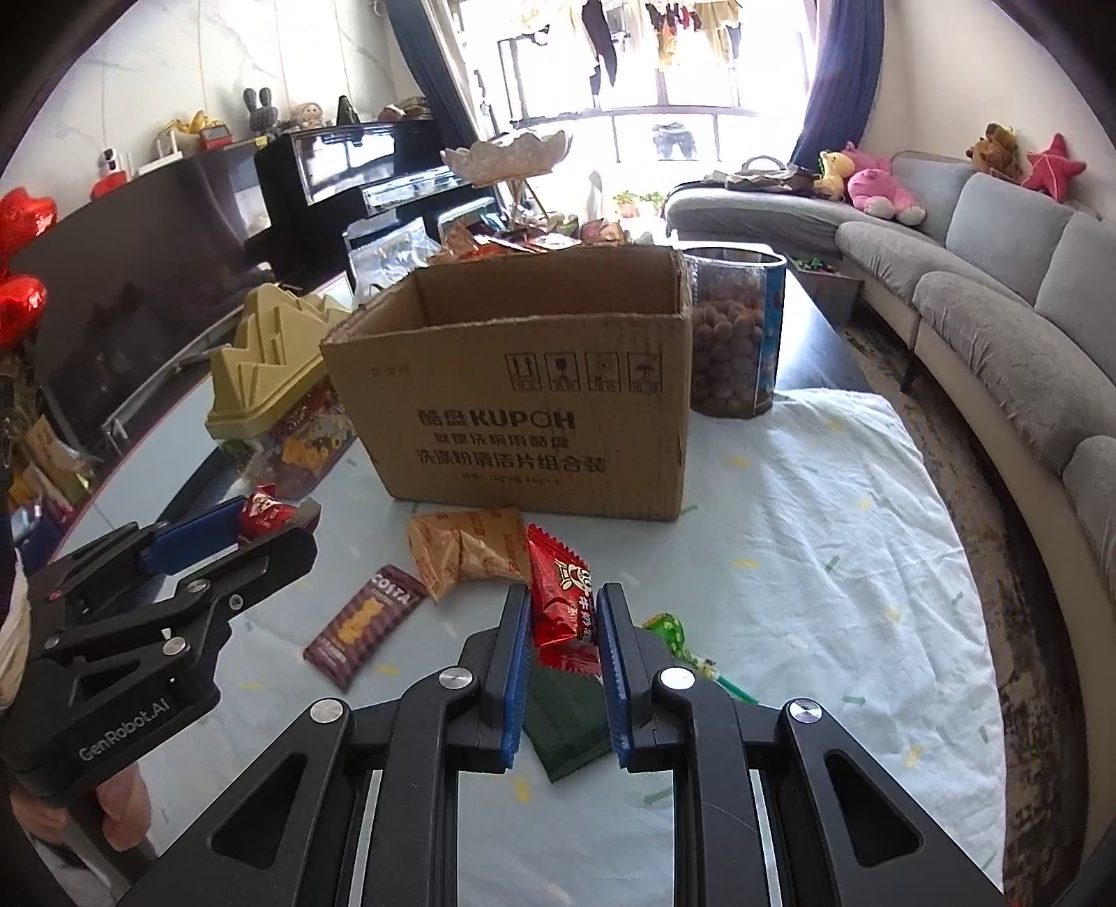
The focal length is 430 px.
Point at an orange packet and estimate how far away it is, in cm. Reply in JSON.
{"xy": [467, 548], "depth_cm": 25.4}
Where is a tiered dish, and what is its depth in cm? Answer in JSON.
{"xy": [513, 157], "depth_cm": 44.3}
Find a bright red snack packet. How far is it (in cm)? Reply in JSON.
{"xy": [561, 600], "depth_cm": 10.9}
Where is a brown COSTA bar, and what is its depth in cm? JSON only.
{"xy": [366, 628], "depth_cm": 24.3}
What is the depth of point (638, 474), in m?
0.259
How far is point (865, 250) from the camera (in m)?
1.053
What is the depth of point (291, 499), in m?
0.362
